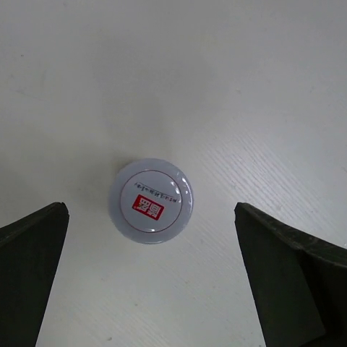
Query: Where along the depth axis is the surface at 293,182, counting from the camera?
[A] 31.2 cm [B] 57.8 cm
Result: A
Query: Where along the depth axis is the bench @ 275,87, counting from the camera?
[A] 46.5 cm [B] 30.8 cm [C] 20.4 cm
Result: B
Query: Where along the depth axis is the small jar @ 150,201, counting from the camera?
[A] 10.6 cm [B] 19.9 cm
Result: B
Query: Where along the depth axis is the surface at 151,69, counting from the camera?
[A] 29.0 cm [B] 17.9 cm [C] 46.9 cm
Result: A
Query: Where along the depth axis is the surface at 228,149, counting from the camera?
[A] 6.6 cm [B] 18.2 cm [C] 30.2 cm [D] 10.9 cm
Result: C
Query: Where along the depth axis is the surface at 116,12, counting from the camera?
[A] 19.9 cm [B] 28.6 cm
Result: B
